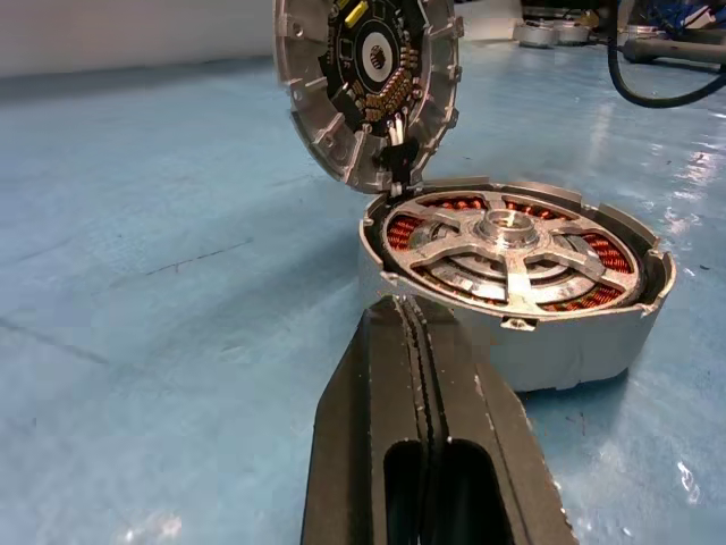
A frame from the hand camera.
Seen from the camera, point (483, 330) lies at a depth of 118 millimeters.
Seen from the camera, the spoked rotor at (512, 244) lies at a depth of 148 millimeters.
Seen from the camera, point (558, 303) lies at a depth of 126 millimeters.
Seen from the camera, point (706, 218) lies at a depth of 235 millimeters.
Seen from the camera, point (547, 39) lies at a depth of 938 millimeters.
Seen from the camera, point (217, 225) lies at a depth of 207 millimeters.
